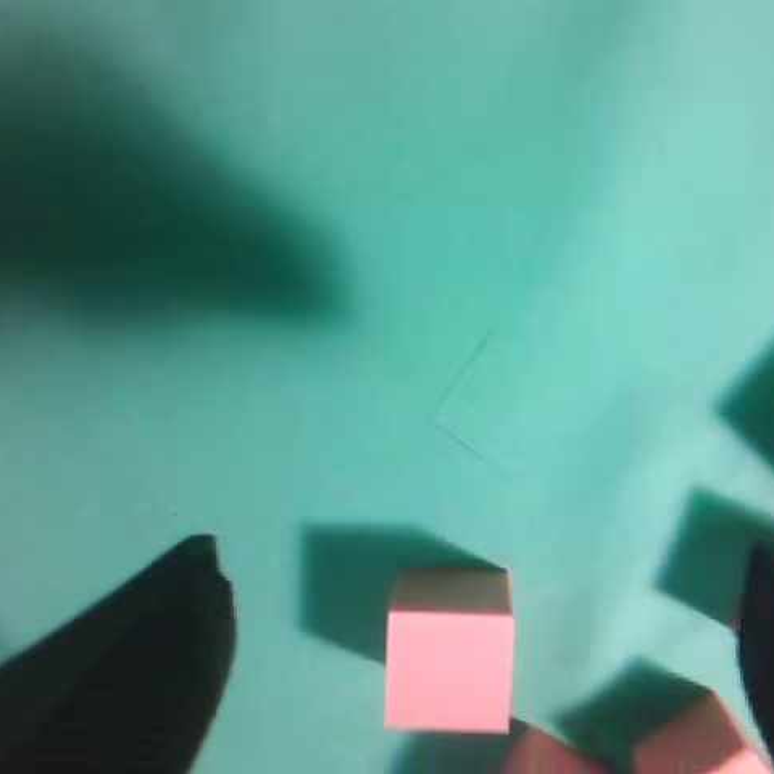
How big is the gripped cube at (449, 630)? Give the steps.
Physical size: about 3.9 cm
Edge pixels: (449, 570), (449, 731)
Size in pixels = 731 - 570 = 161 px
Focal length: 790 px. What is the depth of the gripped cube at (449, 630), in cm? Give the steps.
Depth = focal length * physical size / size in pixels = 790 * 3.9 / 161 = 19.1 cm
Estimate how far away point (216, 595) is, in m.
0.110
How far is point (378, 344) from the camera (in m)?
0.205
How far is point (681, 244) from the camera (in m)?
0.203
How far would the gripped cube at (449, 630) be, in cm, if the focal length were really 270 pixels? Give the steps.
Depth = focal length * physical size / size in pixels = 270 * 3.9 / 161 = 6.5 cm
